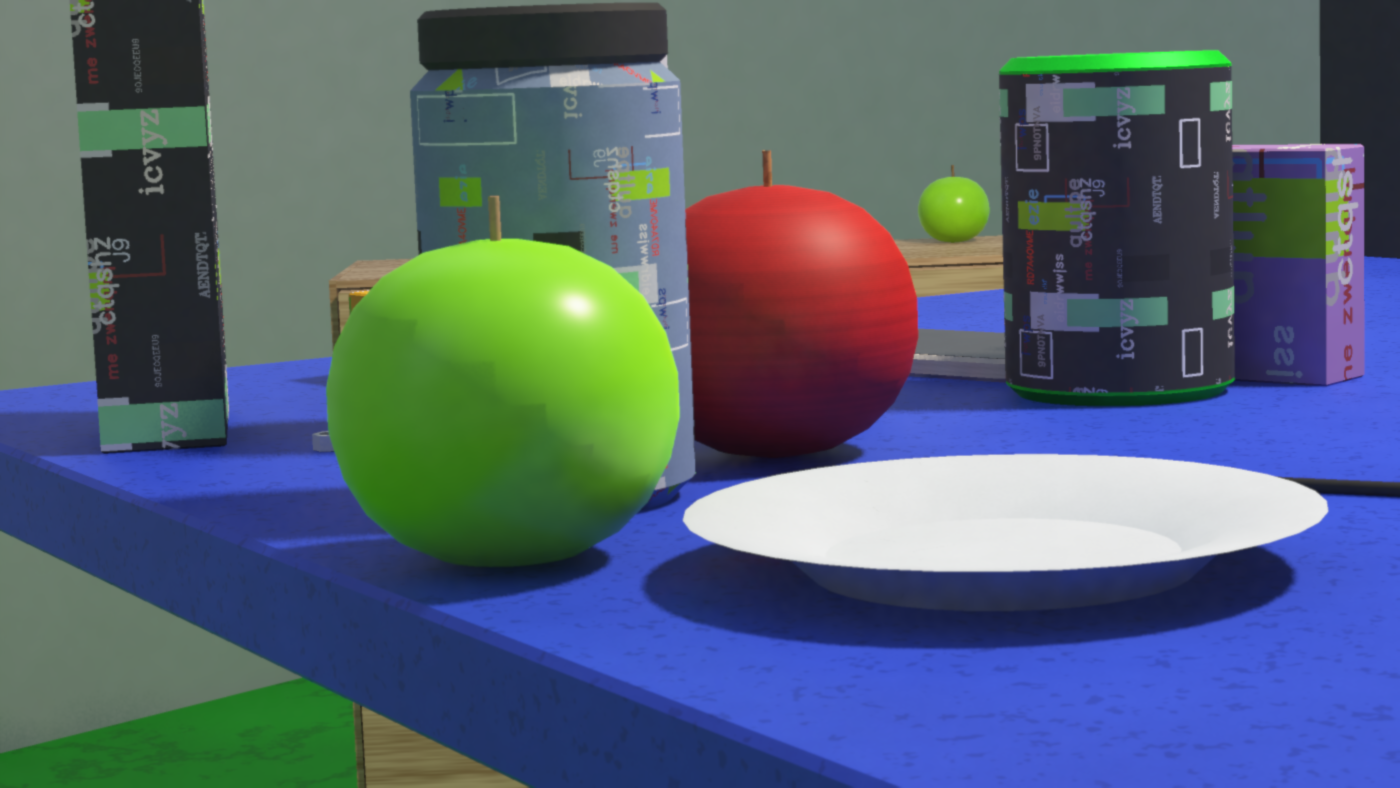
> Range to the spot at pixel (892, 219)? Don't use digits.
Four hundred fifty-three centimetres.
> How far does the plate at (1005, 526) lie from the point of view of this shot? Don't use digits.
Fifty-nine centimetres.
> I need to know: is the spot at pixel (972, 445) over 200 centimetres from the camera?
No.
